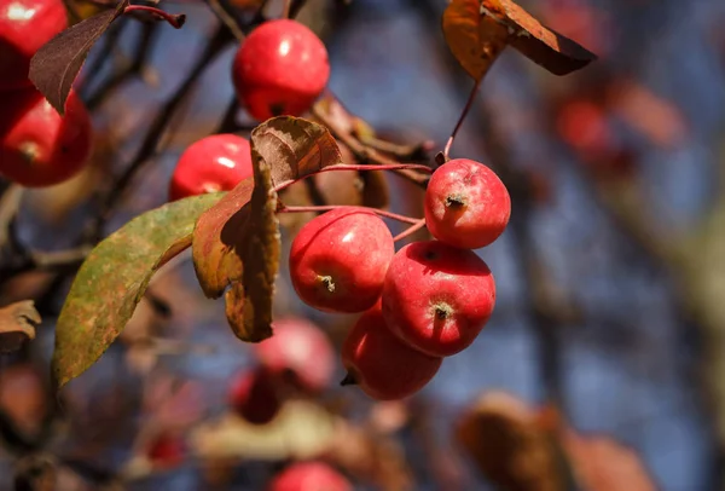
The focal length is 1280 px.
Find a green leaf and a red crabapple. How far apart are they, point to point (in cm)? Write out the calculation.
Green leaf: pixel (120, 283), depth ≈ 31.5 cm
Red crabapple: pixel (438, 296), depth ≈ 30.3 cm
Gap in the image plane ≈ 7.8 cm
Depth gap = 31.5 - 30.3 = 1.2 cm
Distance = √(gap in the image plane² + depth gap²) = √(7.8² + 1.2²) = 7.9 cm
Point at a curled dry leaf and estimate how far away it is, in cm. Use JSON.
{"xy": [257, 223], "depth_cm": 28.1}
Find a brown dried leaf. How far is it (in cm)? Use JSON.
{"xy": [256, 261], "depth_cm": 28.3}
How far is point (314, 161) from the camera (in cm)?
31.1
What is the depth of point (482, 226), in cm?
30.1
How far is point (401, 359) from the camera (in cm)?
32.4
